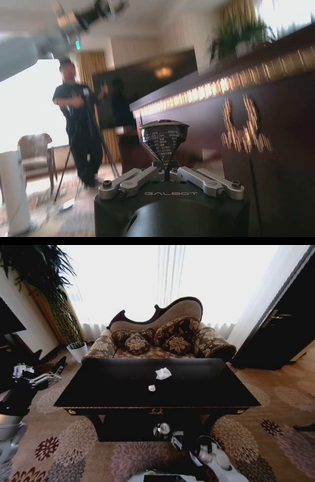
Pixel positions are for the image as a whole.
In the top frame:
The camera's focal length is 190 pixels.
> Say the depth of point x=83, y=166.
2.33 m.
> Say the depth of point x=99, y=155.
2.42 m.
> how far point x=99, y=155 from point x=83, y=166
0.22 m.
